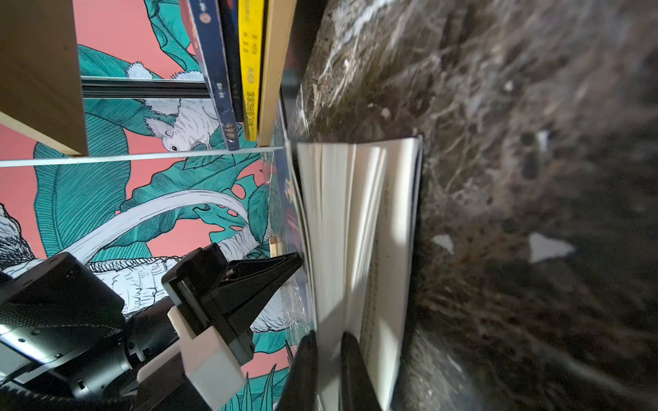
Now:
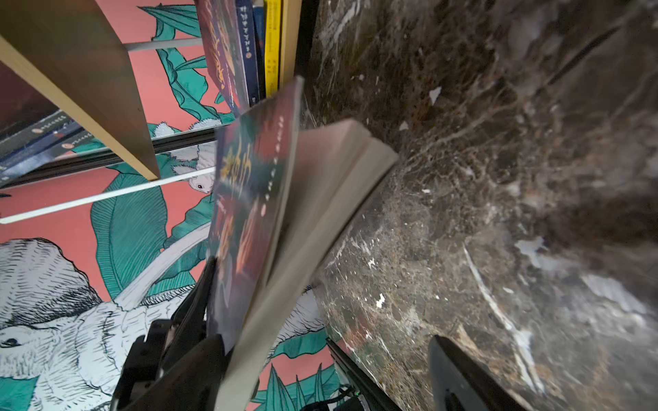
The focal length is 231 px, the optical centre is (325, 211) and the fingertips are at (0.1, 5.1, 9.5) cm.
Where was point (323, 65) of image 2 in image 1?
[330, 64]
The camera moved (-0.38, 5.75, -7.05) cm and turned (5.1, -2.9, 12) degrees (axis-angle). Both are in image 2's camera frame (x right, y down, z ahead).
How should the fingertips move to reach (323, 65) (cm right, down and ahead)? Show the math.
Same point in image 1: (330, 64)
Lens distortion: small, but non-square pixels can throw off triangulation
Depth ~ 21.9 cm
Right of the camera ~ -0.2 cm
Down from the camera ~ -12.9 cm
Offset = (right, down, depth) - fingertips = (-0.2, -12.9, 21.9) - (0.1, 5.1, 9.5) = (-0.3, -18.0, 12.4) cm
Between the fingers? no
